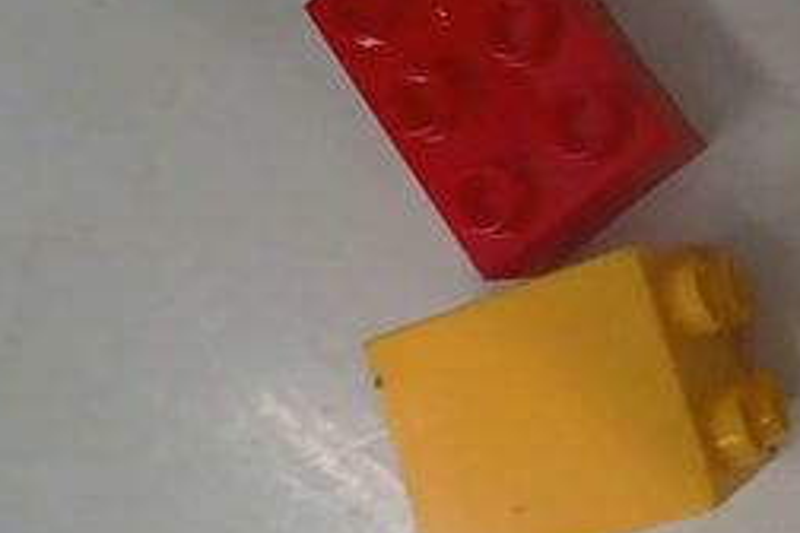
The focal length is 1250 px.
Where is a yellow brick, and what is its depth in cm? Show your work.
Pixel: (576, 407)
Edges: (401, 461), (741, 356)
Size in the image = √((741 − 401)² + (461 − 356)²) = 356 px
True size ≈ 4.4 cm
Depth = focal length × true size / size in the image = 1250 × 4.4 / 356 = 15.4 cm
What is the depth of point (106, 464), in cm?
21.0
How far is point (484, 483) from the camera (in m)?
0.151
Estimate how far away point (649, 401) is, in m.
0.144
